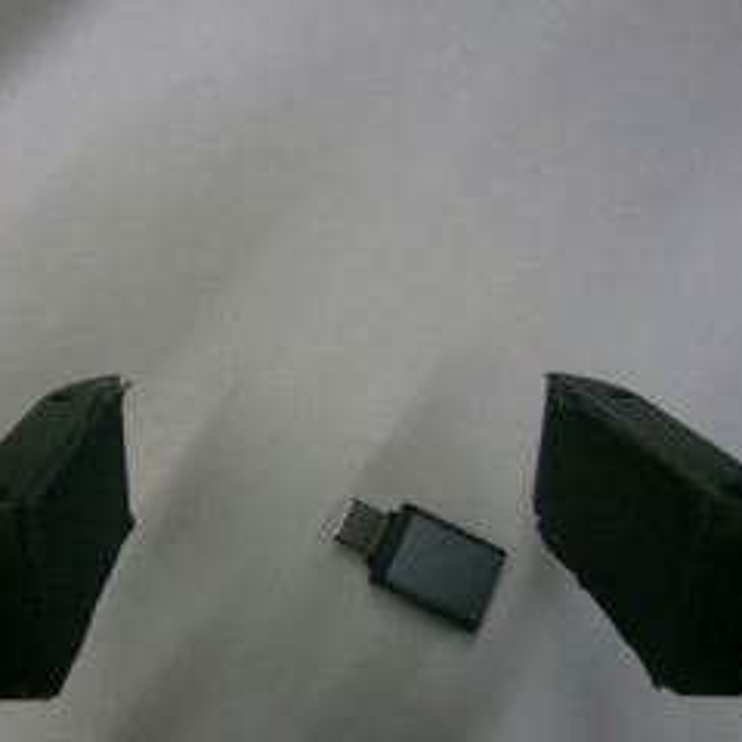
[INFO] est. length of the small dark grey USB adapter at <434, 564> (cm): 2.7
[INFO] the small dark grey USB adapter at <434, 564> camera distance (cm): 11.1
[INFO] estimated width of the small dark grey USB adapter at <434, 564> (cm): 1.4
